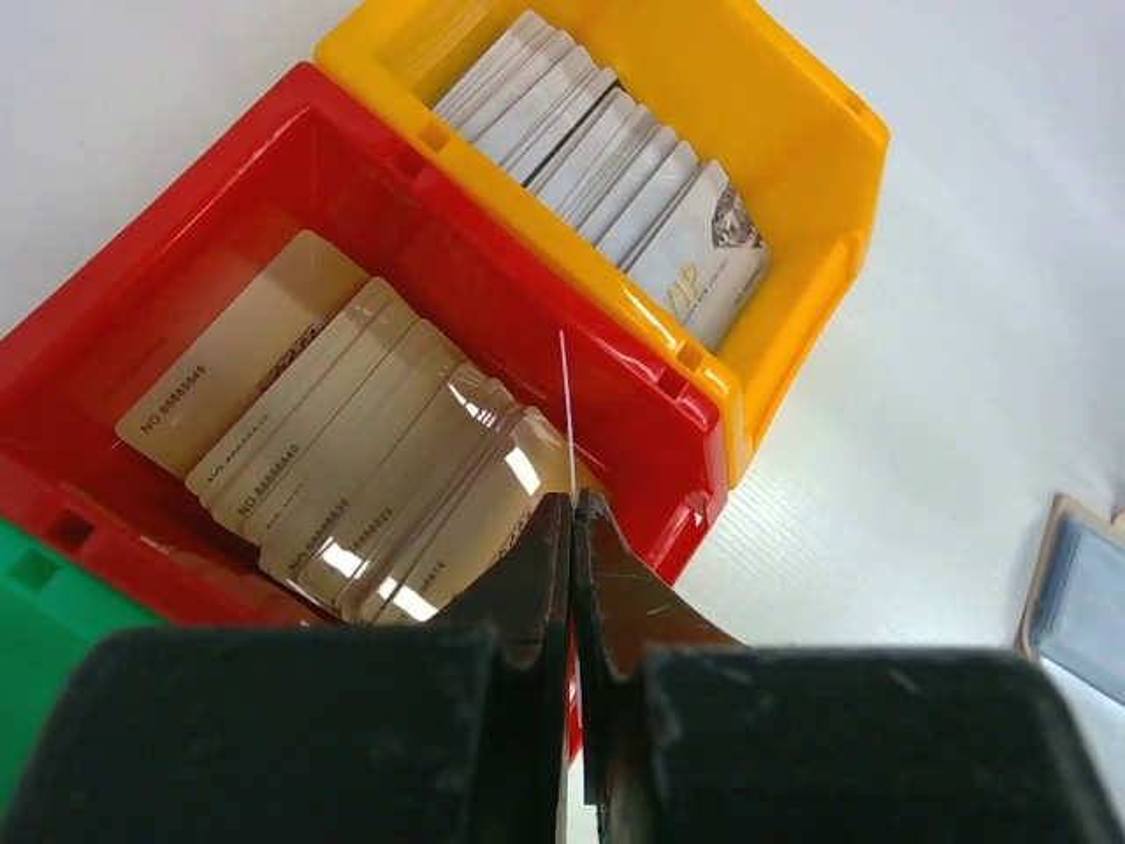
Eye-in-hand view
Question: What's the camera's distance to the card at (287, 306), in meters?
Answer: About 0.220 m from the camera.

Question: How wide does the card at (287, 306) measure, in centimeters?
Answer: Somewhere near 2.5 cm.

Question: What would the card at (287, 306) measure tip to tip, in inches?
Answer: Probably 3.4 in.

